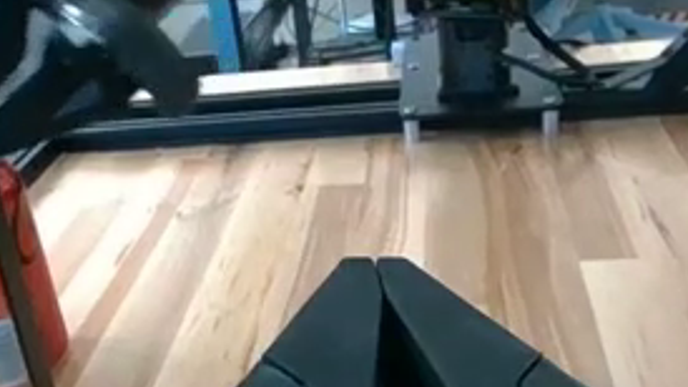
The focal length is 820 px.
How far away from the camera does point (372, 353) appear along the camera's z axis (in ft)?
0.253

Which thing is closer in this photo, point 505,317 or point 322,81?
point 505,317

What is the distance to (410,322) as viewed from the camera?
0.278 feet

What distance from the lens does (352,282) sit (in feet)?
0.316

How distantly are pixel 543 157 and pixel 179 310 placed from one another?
28.9 cm

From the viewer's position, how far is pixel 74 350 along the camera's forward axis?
45.2cm

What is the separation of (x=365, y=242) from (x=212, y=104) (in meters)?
0.284

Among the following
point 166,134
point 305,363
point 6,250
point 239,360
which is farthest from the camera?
point 166,134

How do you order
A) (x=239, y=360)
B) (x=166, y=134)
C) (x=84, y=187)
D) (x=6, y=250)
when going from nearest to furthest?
(x=6, y=250) → (x=239, y=360) → (x=84, y=187) → (x=166, y=134)

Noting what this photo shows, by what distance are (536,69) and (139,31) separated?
0.432m

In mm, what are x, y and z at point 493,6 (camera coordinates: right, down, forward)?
(113, -143, 620)

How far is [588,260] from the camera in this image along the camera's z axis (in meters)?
0.477

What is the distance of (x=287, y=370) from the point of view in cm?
7.3

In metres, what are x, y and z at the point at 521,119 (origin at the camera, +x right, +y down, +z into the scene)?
(0.138, -0.059, 0.646)

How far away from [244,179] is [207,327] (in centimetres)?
18.8

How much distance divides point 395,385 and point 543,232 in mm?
434

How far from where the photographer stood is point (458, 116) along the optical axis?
643 millimetres

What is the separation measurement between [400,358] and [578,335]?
1.157 feet

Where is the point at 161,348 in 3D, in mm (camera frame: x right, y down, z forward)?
(-100, 84, 445)

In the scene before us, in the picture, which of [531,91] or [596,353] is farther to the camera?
[531,91]

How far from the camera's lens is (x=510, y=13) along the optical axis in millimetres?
622

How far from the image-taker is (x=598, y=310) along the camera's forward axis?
1.418 feet
